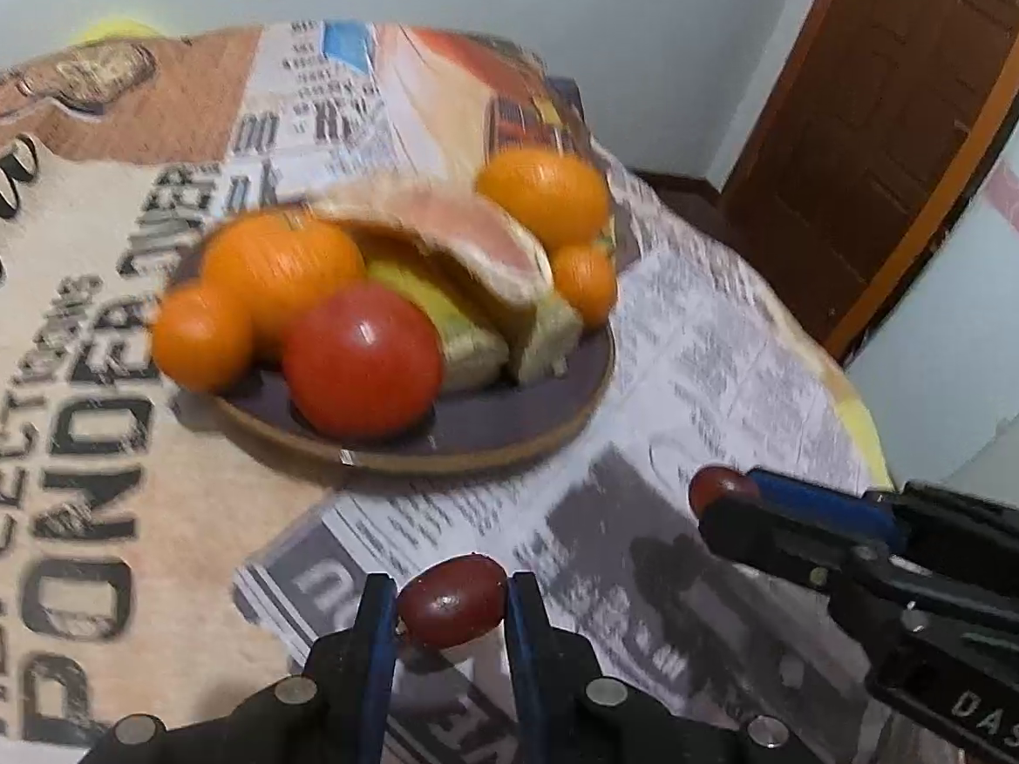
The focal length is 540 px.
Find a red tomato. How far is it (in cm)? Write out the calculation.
Location: (363, 361)
Edges: (296, 406), (432, 324)
Size in pixels = √((432 - 296)² + (406 - 324)²) = 159 px
True size ≈ 4.7 cm
Depth = focal length · true size / size in pixels = 540 · 4.7 / 159 = 16.0 cm
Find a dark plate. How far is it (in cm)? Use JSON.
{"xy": [504, 424], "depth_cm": 19.1}
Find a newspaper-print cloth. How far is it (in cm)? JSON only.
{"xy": [5, 530], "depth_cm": 13.0}
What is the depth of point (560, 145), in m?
0.377
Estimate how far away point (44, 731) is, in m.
0.101
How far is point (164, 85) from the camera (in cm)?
31.0
